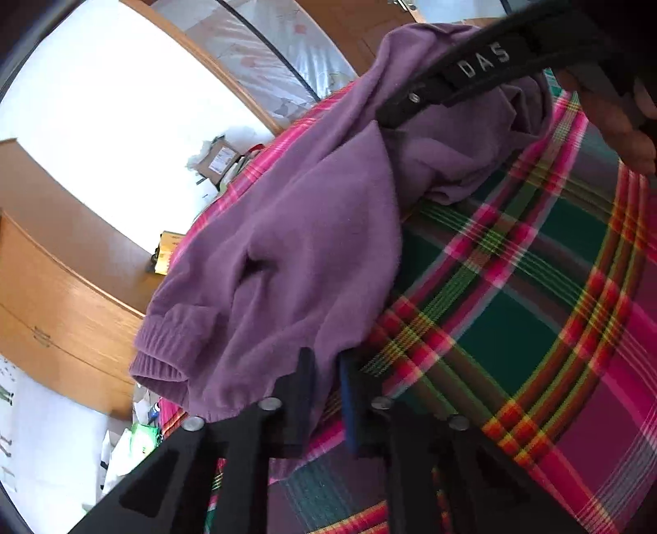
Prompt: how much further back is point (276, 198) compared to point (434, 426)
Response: 11 cm

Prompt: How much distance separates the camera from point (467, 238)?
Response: 12 cm

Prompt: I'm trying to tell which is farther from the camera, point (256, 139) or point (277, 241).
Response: Point (256, 139)

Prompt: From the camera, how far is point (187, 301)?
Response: 17 cm

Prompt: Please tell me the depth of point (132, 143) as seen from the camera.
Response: 83 cm

